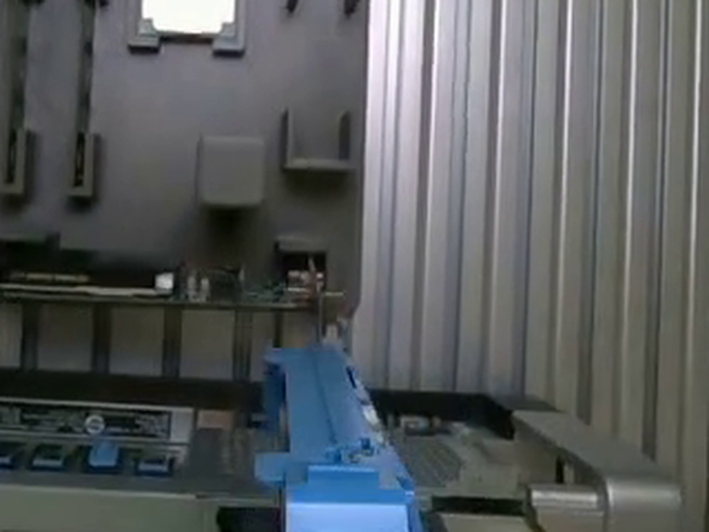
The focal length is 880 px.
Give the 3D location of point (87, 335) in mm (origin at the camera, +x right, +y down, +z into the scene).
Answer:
(-148, 39, 474)

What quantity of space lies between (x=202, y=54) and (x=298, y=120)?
65 mm

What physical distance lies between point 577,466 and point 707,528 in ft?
0.681

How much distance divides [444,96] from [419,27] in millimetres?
42

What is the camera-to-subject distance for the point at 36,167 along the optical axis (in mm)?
457

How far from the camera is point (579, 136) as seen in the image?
51.7 cm

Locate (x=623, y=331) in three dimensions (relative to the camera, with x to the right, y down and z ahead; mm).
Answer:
(155, 37, 526)

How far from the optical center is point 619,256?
52.5 cm

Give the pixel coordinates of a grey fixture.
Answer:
[187, 191]

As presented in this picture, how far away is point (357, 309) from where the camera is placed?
19.69 inches

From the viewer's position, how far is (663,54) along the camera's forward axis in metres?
0.527

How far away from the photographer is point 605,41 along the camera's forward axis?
519 millimetres

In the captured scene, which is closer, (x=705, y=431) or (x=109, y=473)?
(x=109, y=473)

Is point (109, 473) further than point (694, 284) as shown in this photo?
No

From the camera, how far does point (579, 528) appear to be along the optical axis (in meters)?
0.348

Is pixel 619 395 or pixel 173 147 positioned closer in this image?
pixel 173 147

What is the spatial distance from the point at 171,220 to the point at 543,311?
0.718 feet

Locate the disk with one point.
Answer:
(331, 466)

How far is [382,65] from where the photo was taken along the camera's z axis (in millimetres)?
498
